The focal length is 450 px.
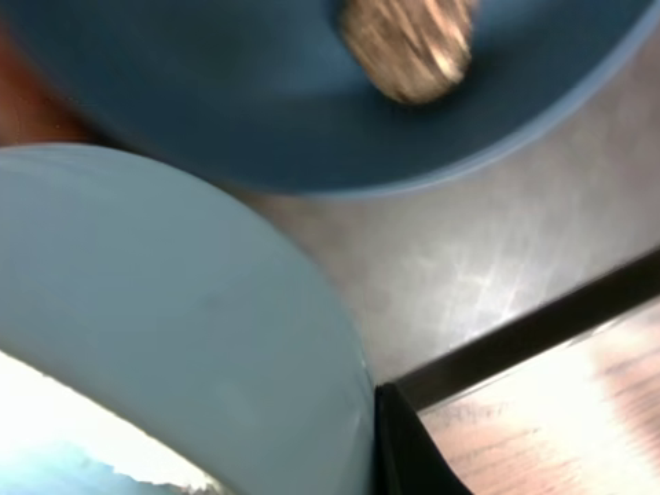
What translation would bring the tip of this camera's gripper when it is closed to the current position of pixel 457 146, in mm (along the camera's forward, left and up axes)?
(34, -31, 64)

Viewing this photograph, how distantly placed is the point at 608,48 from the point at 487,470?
8.07 inches

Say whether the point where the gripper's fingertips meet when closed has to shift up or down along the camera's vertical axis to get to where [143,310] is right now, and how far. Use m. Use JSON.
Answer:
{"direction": "up", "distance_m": 0.025}

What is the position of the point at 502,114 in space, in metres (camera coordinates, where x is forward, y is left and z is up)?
(0.128, -0.051, 0.039)

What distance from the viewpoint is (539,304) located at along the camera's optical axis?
0.186m

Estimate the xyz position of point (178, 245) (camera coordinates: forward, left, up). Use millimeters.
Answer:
(74, 24, 0)

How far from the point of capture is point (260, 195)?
181 millimetres

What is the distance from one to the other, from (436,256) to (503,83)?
7.3cm

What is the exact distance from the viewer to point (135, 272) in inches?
2.61

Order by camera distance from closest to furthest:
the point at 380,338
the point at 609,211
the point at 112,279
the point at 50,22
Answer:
the point at 112,279
the point at 50,22
the point at 609,211
the point at 380,338

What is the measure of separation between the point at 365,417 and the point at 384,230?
110 mm

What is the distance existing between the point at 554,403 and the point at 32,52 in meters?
0.243

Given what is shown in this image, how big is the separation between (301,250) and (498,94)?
0.316 ft

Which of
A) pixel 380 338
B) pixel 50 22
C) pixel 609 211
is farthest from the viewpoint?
pixel 380 338

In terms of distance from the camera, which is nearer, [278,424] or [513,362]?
[278,424]

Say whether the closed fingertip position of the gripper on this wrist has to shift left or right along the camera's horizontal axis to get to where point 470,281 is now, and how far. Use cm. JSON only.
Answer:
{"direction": "right", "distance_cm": 5.3}

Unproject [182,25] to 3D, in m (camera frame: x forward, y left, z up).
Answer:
(0.153, 0.049, 0.074)

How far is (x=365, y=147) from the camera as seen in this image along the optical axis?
0.469ft

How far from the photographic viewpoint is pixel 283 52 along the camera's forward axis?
15.8 centimetres

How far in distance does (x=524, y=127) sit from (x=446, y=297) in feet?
0.293

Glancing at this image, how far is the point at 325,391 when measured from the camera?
0.075 m

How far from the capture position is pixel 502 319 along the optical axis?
0.624 ft

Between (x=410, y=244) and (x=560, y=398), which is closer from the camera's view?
(x=410, y=244)

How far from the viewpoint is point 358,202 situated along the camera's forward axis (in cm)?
17.8

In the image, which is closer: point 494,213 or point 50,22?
point 50,22

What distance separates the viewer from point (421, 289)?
7.45 inches

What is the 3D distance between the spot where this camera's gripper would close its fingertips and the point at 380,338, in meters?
0.106
